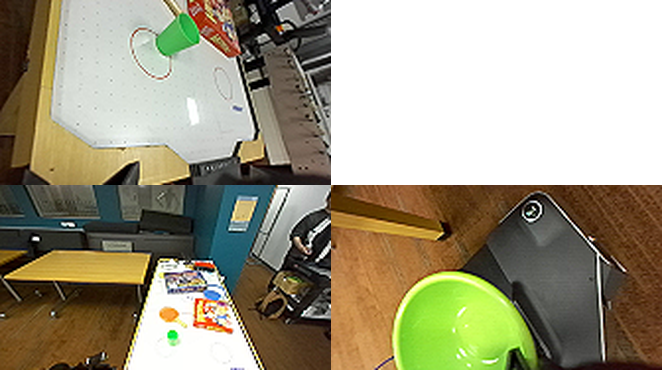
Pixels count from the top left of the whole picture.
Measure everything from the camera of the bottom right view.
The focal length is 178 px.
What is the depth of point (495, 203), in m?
0.834
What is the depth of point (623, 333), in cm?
61.6
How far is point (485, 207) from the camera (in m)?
0.861
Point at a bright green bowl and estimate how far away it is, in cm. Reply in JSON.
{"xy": [461, 325], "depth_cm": 16.3}
